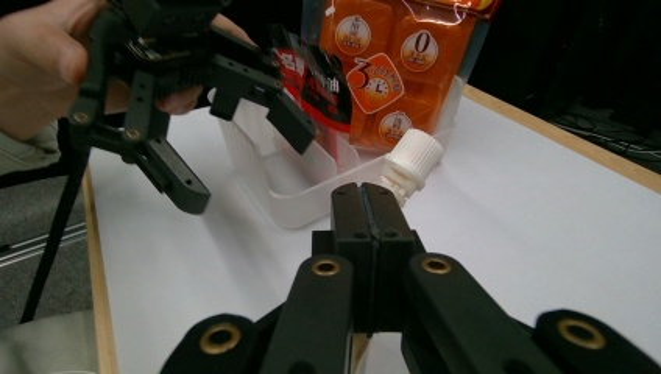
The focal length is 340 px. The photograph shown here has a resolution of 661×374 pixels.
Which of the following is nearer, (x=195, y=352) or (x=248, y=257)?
(x=195, y=352)

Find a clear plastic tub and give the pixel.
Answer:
(289, 187)

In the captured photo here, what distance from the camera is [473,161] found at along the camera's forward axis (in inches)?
15.54

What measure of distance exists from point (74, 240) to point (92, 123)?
51.17 inches

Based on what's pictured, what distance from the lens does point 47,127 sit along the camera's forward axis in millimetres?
244

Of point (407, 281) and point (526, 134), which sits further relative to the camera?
point (526, 134)

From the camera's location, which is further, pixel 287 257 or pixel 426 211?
pixel 426 211

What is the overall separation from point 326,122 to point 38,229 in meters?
1.405

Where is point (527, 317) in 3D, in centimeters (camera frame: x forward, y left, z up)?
(25.1, -14.8, -9.7)

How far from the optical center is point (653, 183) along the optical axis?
39.1 centimetres

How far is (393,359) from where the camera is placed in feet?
0.716

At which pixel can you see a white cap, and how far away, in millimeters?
(413, 159), 108 millimeters

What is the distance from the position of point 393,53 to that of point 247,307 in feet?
0.889

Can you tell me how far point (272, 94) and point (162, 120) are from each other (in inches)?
2.82

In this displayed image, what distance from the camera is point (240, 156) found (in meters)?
0.318

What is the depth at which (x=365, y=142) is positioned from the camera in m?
0.378

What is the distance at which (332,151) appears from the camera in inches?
12.33

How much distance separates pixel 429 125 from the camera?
1.194 ft

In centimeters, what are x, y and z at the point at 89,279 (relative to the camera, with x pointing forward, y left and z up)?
(105.7, 75.6, -29.2)
